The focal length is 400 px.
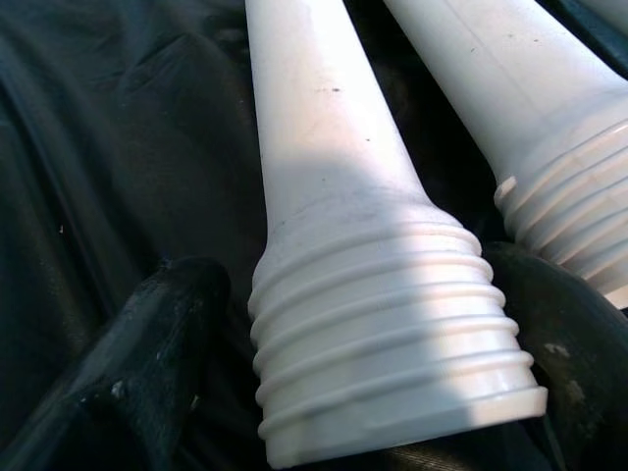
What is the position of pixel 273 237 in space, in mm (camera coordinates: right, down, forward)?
(-8, 2, 80)

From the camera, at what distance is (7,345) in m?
0.092

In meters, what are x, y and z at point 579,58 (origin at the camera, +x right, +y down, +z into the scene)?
(0.065, -0.042, 0.096)

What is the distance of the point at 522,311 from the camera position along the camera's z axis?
0.073 meters

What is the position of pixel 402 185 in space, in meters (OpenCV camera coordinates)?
(0.018, -0.009, 0.079)

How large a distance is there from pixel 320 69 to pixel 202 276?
61 millimetres

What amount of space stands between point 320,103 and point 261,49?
3.7 centimetres

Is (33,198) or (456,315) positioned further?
(33,198)

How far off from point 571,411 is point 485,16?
103mm

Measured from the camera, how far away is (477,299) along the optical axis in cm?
6.5

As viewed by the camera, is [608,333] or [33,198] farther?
[33,198]

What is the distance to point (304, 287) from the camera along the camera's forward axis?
64 millimetres

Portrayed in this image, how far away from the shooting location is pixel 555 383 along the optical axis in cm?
6.5

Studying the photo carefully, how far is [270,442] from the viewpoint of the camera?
0.063m

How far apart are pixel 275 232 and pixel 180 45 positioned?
10.3 centimetres

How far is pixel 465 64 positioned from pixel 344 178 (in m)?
0.061

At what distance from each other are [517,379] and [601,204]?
0.040 m

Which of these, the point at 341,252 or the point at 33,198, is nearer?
the point at 341,252

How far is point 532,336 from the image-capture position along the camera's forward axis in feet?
0.230

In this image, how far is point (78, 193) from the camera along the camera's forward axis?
0.115m

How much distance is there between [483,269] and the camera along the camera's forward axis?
7.1 centimetres
